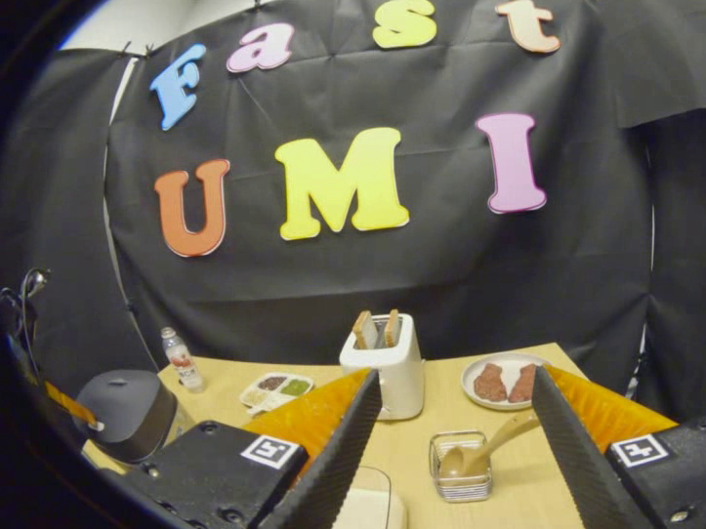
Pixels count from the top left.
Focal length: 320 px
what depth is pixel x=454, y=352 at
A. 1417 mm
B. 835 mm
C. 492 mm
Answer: B. 835 mm
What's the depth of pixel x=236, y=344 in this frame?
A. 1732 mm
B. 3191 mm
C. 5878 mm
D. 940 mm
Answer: D. 940 mm
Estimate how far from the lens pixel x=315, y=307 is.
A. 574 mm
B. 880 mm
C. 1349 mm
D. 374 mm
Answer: B. 880 mm
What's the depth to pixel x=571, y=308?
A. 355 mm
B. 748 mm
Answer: B. 748 mm
